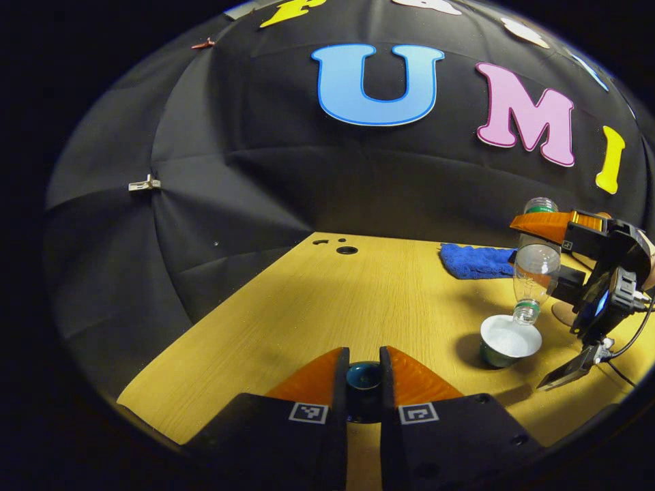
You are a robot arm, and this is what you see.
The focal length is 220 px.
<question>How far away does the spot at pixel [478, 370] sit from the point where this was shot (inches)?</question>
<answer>Depth: 6.5 inches.</answer>
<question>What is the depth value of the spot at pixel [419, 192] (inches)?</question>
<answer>Somewhere near 20.7 inches.</answer>
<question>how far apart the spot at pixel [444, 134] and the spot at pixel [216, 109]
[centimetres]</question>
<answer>Straight line: 66.0 centimetres.</answer>
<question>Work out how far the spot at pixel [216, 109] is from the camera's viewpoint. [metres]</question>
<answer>I'd estimate 0.490 metres.</answer>
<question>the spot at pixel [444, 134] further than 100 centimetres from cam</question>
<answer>no</answer>
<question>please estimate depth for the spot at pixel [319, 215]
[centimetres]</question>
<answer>Close to 66.0 centimetres.</answer>
